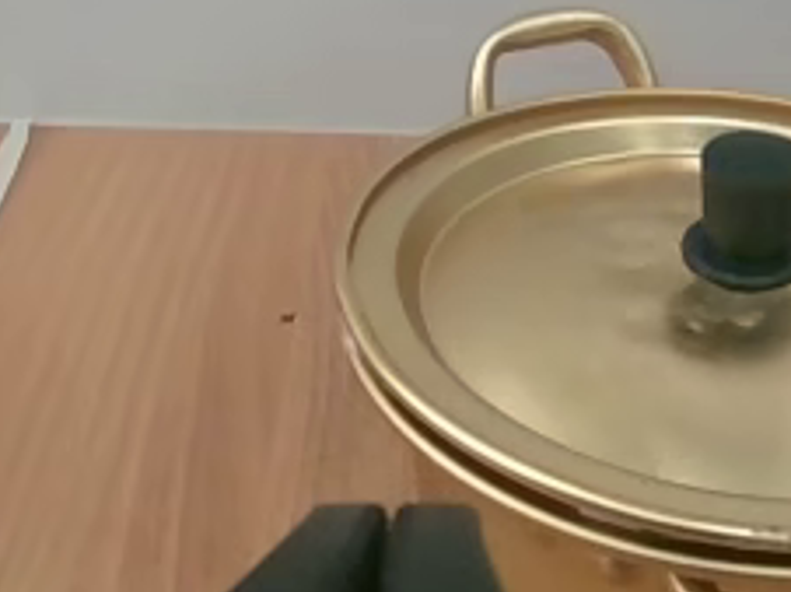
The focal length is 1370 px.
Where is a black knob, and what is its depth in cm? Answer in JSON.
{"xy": [743, 246], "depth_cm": 27.7}
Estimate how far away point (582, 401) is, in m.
0.25
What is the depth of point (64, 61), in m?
0.48
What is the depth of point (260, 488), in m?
0.33
